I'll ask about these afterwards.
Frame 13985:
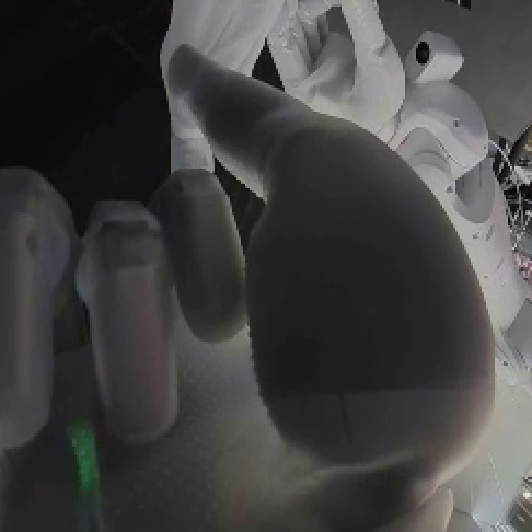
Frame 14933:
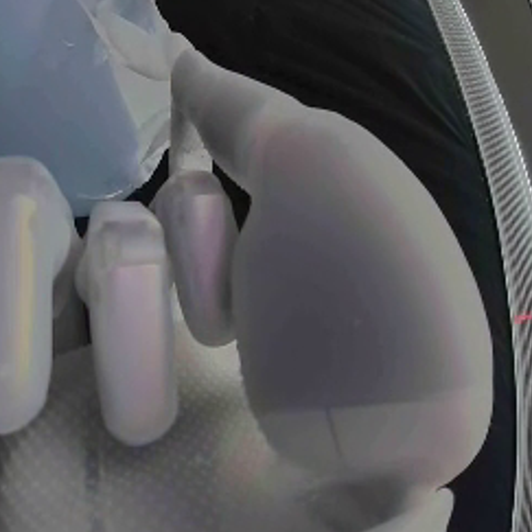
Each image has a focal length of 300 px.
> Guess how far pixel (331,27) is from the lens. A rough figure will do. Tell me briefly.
Approximately 114 cm.
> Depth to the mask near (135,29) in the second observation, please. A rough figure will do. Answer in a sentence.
It's roughly 15 cm from the lens.
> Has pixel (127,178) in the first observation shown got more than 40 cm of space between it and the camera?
Yes.
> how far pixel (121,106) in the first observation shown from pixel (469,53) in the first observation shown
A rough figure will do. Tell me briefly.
Around 77 cm, point to point.
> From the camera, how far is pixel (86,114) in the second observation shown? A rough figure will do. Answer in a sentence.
I'd estimate 14 cm.
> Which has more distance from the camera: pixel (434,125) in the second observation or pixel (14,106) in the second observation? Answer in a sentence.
Pixel (434,125) in the second observation is further.
